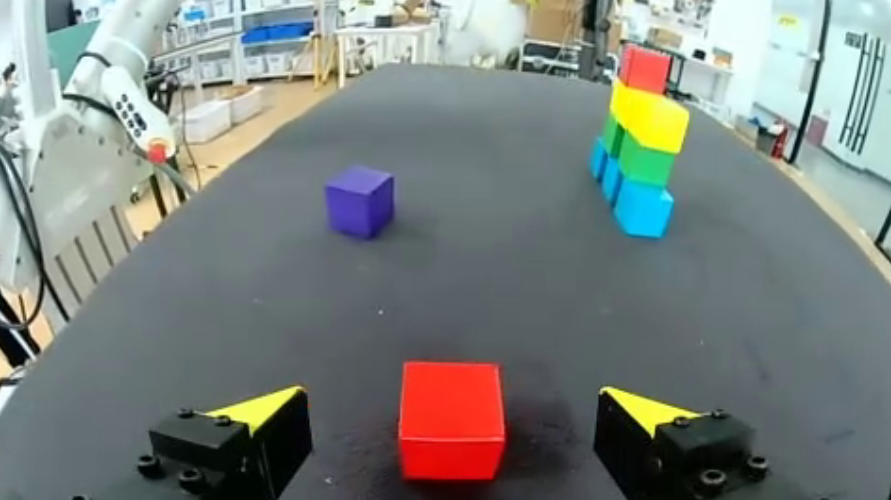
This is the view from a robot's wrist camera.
true width of the purple cube = 4 centimetres
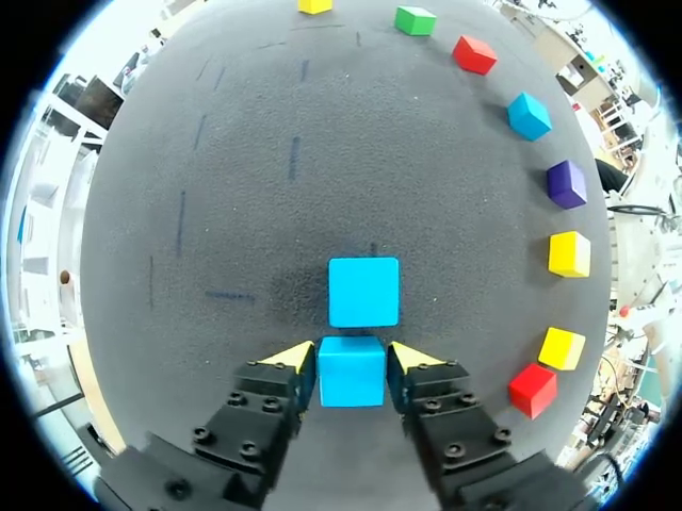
true width of the resting blue cube at x=364, y=292 = 3 centimetres
